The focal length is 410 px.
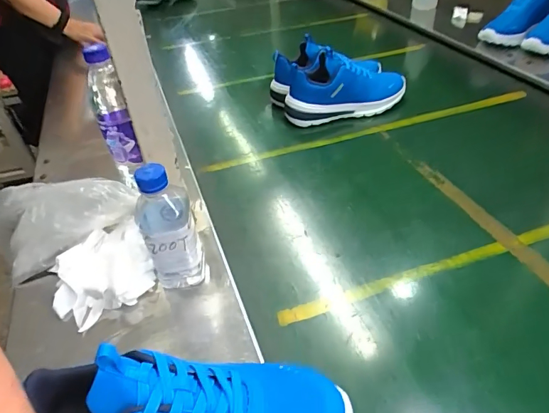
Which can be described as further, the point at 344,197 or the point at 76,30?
the point at 76,30

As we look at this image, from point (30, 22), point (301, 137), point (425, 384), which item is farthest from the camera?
point (30, 22)

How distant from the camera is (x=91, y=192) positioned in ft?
1.759

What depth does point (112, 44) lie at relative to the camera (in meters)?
0.413

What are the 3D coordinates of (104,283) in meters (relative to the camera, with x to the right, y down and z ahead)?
(-0.207, 0.094, 0.503)

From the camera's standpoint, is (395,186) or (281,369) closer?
(281,369)

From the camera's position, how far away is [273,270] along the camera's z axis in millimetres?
547

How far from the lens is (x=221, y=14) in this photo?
1.428m

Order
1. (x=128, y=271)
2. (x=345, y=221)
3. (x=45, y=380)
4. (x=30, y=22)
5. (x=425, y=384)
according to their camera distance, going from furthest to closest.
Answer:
(x=30, y=22) → (x=345, y=221) → (x=128, y=271) → (x=425, y=384) → (x=45, y=380)

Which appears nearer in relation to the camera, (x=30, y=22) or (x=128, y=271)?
(x=128, y=271)

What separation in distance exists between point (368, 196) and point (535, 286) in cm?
24.2

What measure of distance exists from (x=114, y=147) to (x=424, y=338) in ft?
1.578

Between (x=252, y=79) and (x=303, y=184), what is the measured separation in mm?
429

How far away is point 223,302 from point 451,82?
91.2 centimetres

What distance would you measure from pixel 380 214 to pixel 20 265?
50.8cm

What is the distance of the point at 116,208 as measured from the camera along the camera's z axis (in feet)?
1.797

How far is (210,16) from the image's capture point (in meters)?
1.441

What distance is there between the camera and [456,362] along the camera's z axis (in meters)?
0.437

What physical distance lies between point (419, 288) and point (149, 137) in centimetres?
37.5

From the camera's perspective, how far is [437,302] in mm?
493

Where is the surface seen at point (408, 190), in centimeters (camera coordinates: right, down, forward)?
(20.5, -2.5, 63.3)

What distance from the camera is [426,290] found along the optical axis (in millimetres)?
511

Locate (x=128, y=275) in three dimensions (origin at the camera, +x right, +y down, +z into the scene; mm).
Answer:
(-181, 85, 510)
